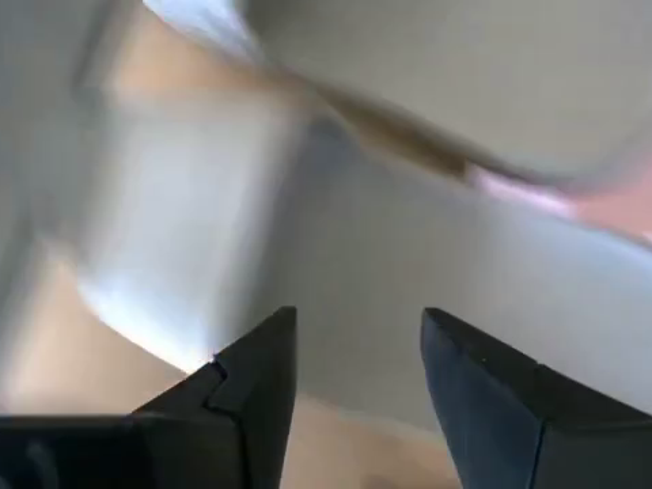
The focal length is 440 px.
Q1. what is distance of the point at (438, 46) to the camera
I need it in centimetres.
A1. 16 cm.

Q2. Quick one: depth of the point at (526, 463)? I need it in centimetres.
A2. 6 cm.

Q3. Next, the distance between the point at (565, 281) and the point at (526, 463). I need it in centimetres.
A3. 9 cm.

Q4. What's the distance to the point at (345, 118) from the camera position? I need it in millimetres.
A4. 170 mm.

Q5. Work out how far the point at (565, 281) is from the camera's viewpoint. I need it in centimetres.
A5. 13 cm.

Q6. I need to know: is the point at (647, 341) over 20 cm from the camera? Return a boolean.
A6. False

